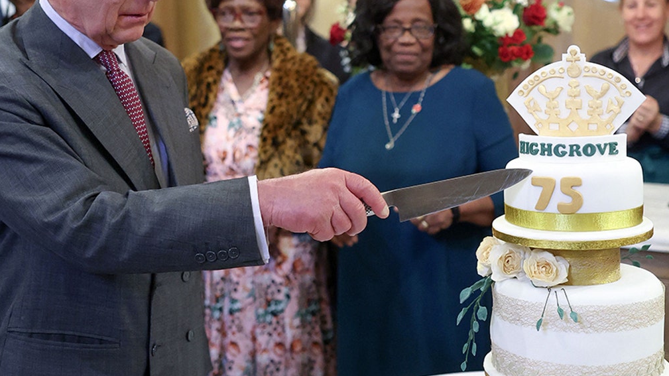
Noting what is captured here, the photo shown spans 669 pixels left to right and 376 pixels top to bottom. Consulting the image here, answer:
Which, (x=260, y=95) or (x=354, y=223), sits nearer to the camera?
(x=354, y=223)

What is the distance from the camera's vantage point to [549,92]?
154 cm

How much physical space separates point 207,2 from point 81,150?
5.98ft

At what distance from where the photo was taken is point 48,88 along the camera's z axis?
164 cm

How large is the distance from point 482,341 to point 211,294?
3.27 ft

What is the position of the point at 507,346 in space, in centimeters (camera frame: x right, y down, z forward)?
(30, 28, 154)

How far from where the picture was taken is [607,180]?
149 centimetres

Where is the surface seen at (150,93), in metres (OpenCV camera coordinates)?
(-0.39, -0.20, 1.89)

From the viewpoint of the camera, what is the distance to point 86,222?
4.92ft

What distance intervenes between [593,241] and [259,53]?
2.11 meters

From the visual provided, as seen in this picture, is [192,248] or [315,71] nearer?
[192,248]

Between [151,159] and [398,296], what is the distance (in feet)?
4.92

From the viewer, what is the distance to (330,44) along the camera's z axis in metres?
4.04

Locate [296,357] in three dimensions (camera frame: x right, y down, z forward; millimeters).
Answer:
(-143, 628, 3277)

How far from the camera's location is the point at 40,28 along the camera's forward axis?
5.59 ft

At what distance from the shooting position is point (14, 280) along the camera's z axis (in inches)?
65.7

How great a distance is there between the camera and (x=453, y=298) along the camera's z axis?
3044 millimetres

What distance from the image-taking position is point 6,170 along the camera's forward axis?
1538 mm

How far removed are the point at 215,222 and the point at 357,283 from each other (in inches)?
67.5

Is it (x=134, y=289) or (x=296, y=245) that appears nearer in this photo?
(x=134, y=289)

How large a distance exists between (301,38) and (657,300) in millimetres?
3119
